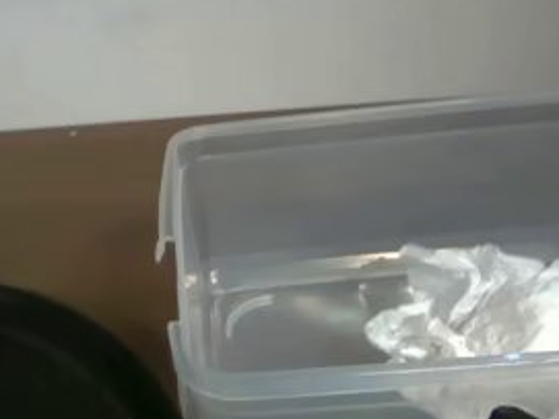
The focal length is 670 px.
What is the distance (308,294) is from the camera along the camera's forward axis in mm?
388

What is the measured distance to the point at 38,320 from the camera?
0.350 metres

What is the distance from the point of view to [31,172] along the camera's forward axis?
1.770ft

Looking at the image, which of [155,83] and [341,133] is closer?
[341,133]

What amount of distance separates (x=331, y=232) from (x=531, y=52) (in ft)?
1.098

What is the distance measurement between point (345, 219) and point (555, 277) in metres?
0.123

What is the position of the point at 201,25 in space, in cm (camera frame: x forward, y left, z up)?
(58.4, 6.9, 16.2)

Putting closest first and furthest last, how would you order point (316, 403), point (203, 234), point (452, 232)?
point (316, 403) < point (203, 234) < point (452, 232)

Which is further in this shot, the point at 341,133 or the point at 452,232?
the point at 452,232

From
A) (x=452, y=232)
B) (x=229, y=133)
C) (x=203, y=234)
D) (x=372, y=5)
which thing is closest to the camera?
(x=229, y=133)

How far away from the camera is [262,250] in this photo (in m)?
0.395

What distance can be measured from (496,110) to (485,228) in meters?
0.080

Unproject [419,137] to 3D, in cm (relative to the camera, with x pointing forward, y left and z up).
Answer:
(36.8, -7.1, 3.8)

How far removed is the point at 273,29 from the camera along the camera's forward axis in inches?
23.38

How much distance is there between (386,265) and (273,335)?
86mm

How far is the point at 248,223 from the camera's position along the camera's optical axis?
0.380 m

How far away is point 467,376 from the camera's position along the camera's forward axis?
0.653 feet

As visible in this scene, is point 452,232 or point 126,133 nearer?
point 452,232

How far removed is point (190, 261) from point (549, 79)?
1.548 feet

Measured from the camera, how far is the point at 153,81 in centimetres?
60.6

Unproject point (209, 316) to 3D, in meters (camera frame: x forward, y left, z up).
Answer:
(0.362, 0.038, -0.058)

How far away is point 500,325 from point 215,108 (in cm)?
39.6

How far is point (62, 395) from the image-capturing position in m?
0.321
